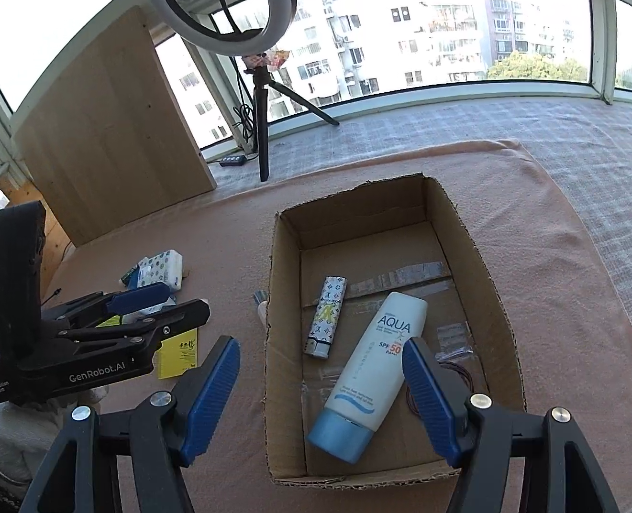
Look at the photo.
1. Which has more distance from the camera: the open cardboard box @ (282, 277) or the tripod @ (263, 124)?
tripod
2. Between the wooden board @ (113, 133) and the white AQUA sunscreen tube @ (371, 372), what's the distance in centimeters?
61.7
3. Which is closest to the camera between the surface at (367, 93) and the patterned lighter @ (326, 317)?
patterned lighter @ (326, 317)
